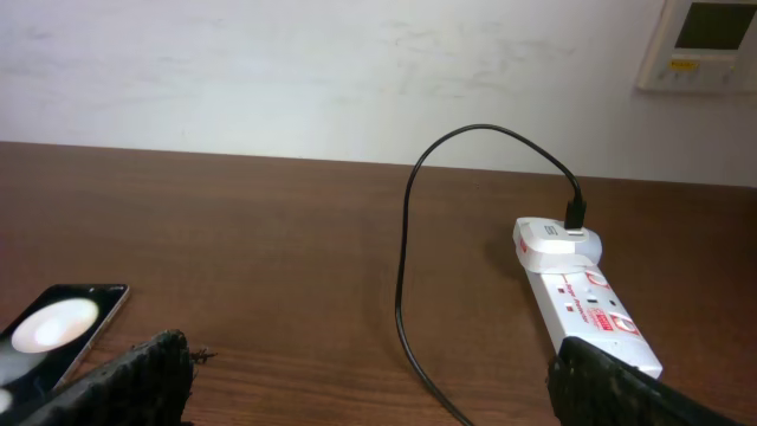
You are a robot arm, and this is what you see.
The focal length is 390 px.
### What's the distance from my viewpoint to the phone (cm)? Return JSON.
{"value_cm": 29.6}

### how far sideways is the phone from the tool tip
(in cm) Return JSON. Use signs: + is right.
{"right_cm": -25.5}

